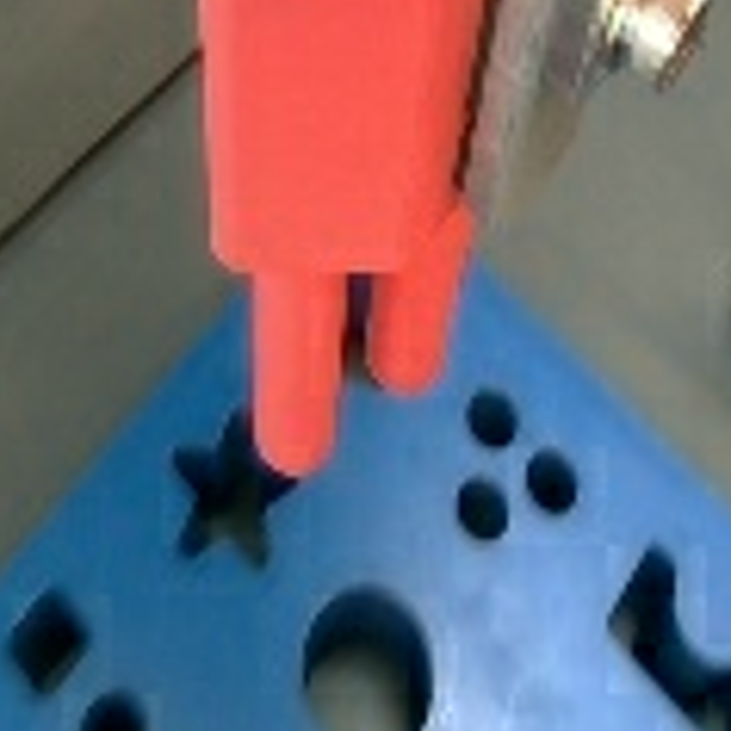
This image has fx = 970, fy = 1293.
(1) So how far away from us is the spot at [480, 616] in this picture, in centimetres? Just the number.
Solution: 33.4
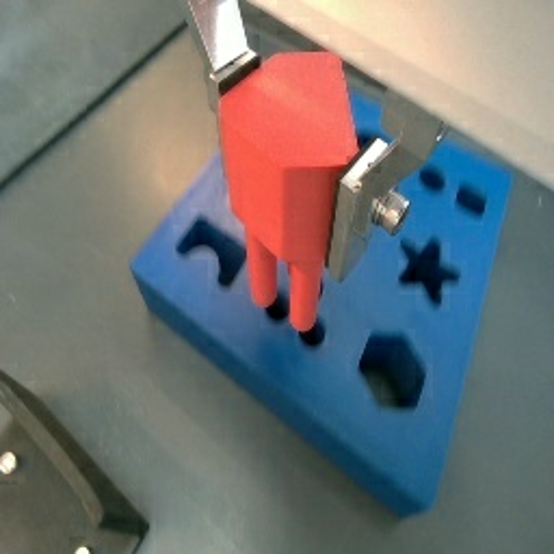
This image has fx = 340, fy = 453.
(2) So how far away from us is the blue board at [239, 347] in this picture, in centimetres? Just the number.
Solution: 22.1
